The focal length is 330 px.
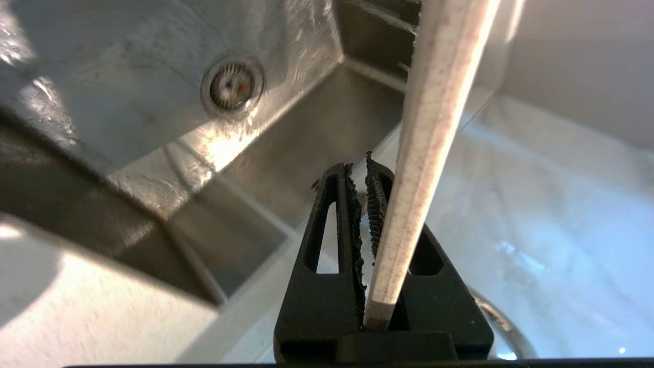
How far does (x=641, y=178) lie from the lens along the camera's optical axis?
60.0 centimetres

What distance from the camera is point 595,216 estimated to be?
0.58 metres

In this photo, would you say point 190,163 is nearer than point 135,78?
No

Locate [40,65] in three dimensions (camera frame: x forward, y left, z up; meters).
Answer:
(0.363, 0.320, 0.135)

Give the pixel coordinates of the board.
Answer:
(428, 154)

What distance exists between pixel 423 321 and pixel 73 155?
0.52 meters

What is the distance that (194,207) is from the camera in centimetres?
57.5

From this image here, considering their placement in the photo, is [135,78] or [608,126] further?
[608,126]

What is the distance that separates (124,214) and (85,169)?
0.08 metres

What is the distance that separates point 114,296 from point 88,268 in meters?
0.05

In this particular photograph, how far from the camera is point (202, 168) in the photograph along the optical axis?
1.900 feet

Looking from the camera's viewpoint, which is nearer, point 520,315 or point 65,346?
point 65,346

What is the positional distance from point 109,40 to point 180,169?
8.66 inches

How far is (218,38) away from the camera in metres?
0.49

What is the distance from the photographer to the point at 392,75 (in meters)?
0.65

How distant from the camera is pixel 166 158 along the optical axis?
0.53 m

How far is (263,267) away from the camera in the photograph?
20.16 inches

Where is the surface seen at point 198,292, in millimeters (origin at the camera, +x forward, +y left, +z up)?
(453, 177, -148)
